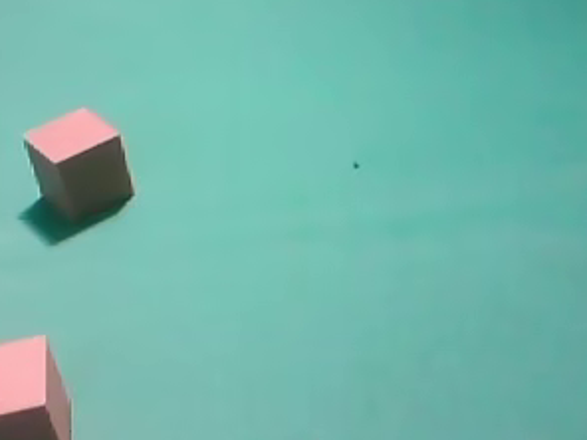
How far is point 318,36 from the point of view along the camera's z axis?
0.503 metres

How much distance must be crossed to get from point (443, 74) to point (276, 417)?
215 millimetres

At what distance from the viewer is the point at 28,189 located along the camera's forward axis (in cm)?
42.3

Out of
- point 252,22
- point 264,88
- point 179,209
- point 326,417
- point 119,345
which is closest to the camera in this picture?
point 326,417

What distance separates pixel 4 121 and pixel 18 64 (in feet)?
0.194

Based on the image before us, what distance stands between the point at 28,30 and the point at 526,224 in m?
0.324

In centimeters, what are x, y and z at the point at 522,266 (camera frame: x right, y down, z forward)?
(8.0, 1.6, 34.1)

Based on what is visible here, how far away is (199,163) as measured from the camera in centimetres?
42.3

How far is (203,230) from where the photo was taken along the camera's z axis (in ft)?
1.257

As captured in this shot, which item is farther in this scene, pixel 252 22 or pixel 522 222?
pixel 252 22

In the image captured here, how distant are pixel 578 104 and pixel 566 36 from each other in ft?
0.200

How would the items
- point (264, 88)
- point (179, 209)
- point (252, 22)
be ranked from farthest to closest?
point (252, 22), point (264, 88), point (179, 209)

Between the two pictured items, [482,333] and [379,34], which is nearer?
[482,333]

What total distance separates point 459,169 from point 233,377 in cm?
13.6

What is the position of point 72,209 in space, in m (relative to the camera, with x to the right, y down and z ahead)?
(-0.090, -0.004, 0.397)

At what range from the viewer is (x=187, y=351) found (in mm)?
329

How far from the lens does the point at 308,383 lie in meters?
0.310

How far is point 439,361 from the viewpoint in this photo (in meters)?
0.310

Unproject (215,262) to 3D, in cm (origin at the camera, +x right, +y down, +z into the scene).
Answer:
(-3.0, 1.6, 36.6)

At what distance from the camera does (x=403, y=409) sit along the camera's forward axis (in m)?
0.296

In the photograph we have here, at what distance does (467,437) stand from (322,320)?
7.0 cm

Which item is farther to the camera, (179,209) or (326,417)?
(179,209)

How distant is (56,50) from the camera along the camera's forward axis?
52.8 cm
